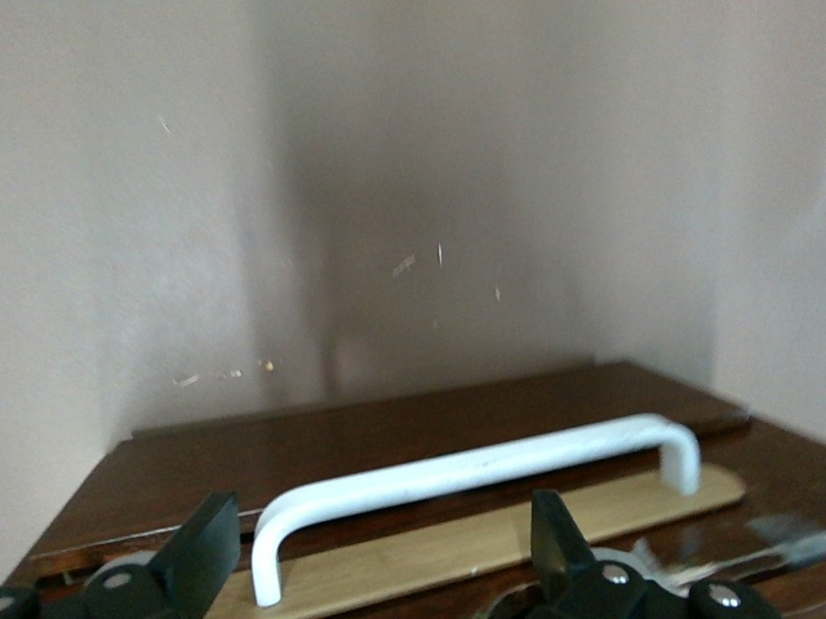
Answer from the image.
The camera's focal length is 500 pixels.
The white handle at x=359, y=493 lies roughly 0.011 metres from the fingertips.
